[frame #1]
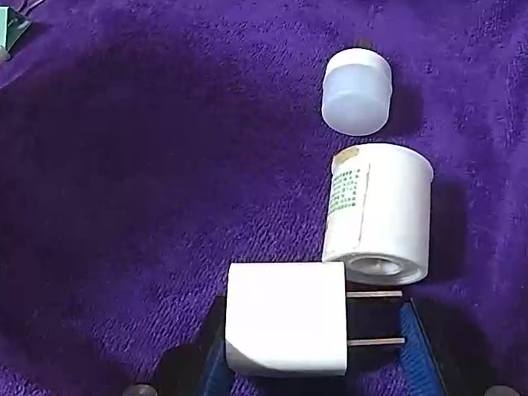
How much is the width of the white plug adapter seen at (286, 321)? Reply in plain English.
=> Around 2.8 centimetres, I'd say.
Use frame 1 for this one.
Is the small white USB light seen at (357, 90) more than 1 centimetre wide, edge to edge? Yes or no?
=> yes
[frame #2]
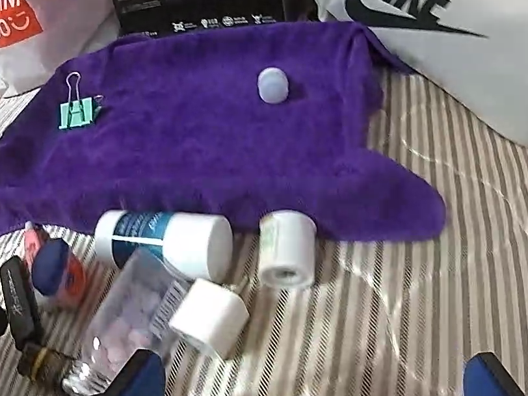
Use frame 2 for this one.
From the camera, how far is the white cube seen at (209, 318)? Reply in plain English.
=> Estimated at 17.8 centimetres.
